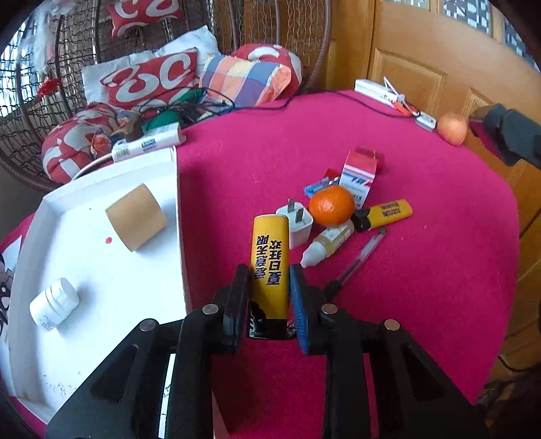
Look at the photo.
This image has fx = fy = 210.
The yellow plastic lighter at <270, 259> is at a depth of 0.12 meters.
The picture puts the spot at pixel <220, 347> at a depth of 0.07 meters.
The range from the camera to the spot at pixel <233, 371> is 0.12 meters.
